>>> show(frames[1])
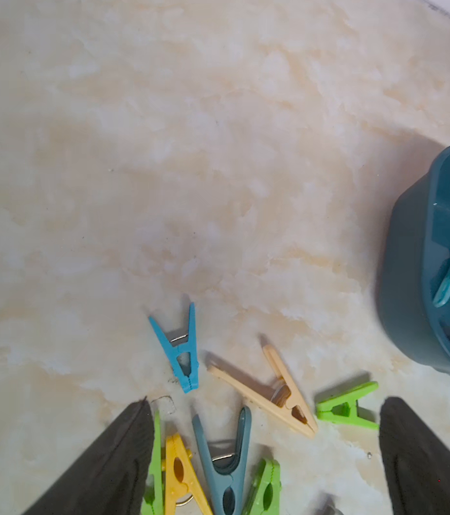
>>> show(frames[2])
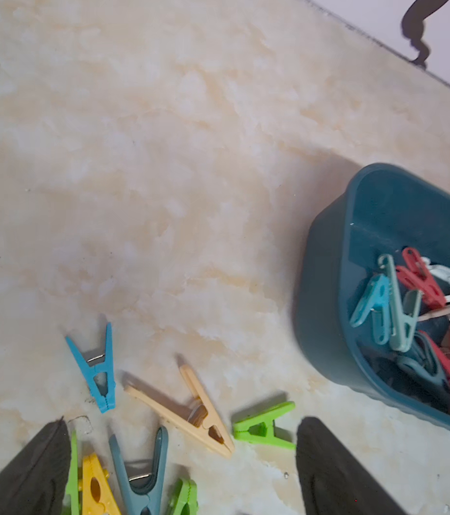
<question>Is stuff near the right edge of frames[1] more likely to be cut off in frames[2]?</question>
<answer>no</answer>
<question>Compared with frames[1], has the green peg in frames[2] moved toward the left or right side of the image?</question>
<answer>left</answer>
